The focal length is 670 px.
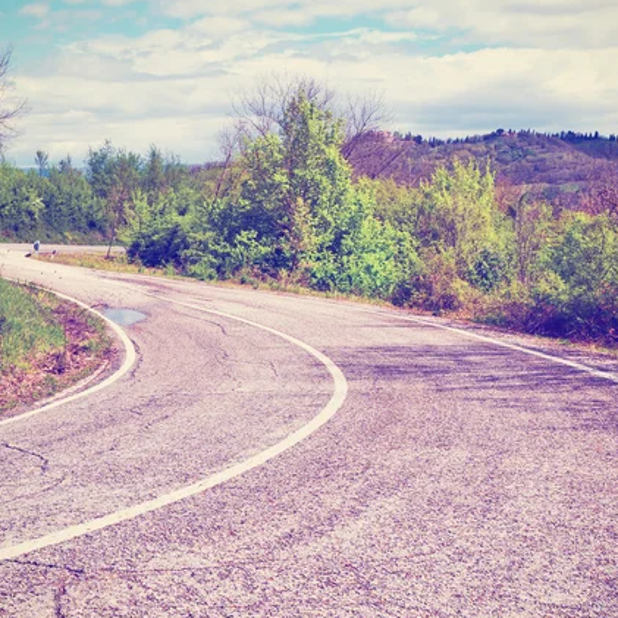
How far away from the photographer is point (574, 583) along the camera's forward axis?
140 inches

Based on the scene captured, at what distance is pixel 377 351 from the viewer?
11177 millimetres

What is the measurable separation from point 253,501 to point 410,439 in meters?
2.00

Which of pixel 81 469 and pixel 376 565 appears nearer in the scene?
pixel 376 565

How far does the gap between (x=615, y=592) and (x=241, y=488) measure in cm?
262

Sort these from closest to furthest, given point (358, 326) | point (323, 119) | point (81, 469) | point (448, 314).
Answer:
point (81, 469) → point (358, 326) → point (448, 314) → point (323, 119)

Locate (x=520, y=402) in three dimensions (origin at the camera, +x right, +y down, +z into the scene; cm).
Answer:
(240, 107, 759)

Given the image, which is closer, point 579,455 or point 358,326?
point 579,455

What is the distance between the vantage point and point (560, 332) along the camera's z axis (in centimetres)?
1392

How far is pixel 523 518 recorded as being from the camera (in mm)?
4395

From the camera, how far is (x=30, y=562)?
151 inches

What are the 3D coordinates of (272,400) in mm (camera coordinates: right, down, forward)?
(-434, 1078, 7932)

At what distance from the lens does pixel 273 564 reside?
377 centimetres

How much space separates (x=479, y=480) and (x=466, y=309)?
13244 mm

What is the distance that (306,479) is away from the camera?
16.9 feet

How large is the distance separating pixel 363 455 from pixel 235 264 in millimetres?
20674

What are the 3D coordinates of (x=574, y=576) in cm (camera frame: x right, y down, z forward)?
(146, 147, 364)

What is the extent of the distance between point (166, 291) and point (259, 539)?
17719 millimetres

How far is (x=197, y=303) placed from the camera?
1819 centimetres

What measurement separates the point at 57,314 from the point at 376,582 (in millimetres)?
12892

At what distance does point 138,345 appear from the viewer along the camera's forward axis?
483 inches

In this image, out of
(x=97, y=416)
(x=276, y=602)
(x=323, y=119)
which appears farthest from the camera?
(x=323, y=119)

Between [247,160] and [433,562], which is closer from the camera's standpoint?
[433,562]
